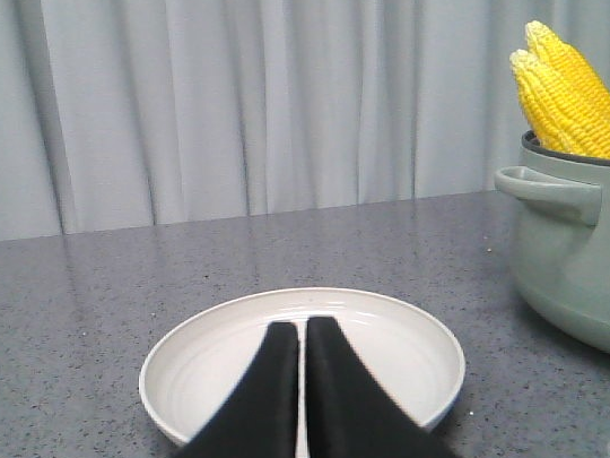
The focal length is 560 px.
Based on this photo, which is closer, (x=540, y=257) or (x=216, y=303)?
(x=540, y=257)

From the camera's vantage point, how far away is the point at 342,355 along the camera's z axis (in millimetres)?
98

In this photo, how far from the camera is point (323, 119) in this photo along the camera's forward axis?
2.557 ft

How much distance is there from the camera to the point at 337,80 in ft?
2.507

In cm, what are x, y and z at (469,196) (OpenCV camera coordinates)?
(23.6, -4.7, 80.7)

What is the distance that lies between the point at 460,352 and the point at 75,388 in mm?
257

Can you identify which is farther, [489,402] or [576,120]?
[576,120]

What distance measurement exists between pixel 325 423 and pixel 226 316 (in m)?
0.351

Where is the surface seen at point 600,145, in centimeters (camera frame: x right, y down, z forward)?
(20.0, -5.7, 38.4)

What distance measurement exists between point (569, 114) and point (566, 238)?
0.310 ft

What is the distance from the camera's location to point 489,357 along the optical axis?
388 millimetres

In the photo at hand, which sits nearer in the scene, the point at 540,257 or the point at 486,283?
the point at 540,257

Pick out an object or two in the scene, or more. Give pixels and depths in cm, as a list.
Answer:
- side handle [554,191]: 33.4 cm
- white plate [210,363]: 38.1 cm

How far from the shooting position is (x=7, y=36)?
26.40 inches

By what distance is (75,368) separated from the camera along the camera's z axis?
0.413 meters

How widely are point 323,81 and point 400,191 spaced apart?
193mm

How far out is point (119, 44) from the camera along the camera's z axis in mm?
703

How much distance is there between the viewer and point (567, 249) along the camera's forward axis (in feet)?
1.182
